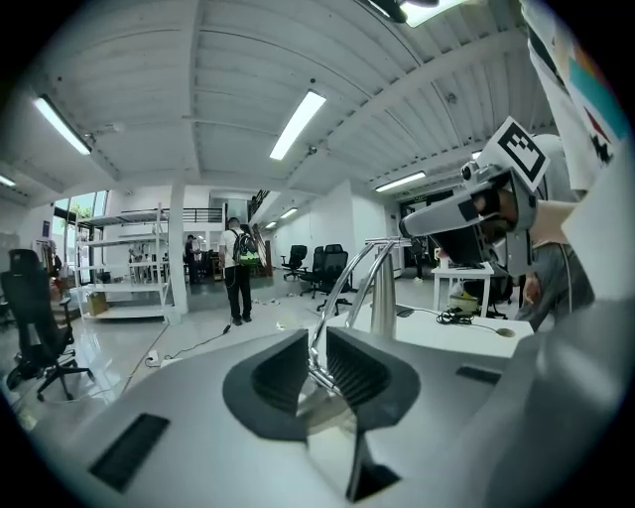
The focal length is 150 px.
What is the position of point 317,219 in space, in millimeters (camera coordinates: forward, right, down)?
(4743, 5, -1113)

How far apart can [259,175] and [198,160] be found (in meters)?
1.386

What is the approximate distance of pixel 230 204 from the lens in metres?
5.685

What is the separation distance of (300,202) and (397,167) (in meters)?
3.292

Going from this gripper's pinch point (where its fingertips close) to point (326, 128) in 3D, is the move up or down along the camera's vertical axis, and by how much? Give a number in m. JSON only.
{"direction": "up", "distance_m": 2.048}

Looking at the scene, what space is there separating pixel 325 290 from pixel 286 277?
265.5cm

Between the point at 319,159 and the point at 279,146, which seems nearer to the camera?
the point at 279,146

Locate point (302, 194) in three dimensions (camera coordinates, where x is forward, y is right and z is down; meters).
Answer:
(4.116, -0.450, -1.706)

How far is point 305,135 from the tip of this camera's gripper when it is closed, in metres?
2.838

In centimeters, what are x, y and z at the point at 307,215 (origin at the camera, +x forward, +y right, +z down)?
(517.0, -37.8, -135.9)

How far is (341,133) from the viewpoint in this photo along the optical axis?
1914 mm

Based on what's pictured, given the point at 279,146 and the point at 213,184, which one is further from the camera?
the point at 213,184

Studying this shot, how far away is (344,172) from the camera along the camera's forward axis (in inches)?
133.80

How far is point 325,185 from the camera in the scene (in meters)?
4.052

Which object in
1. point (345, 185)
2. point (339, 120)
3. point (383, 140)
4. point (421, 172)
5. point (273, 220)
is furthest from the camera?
point (273, 220)

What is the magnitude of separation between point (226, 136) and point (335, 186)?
294.7 centimetres

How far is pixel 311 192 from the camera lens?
4.061 m

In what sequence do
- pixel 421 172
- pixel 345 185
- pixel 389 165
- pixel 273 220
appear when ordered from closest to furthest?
1. pixel 421 172
2. pixel 389 165
3. pixel 345 185
4. pixel 273 220

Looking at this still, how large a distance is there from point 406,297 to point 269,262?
4498 mm

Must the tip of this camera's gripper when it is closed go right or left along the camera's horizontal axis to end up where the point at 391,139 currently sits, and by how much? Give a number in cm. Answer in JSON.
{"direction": "right", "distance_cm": 132.9}

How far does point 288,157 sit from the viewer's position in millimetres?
2663

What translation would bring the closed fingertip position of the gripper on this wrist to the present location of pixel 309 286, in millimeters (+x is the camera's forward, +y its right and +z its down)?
(4159, -261, 875)

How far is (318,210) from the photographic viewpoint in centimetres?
467.9

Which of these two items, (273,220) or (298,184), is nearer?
(298,184)

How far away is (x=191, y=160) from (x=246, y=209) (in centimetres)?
434.8

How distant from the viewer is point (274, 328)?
82.70 inches

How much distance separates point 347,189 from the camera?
12.128 ft
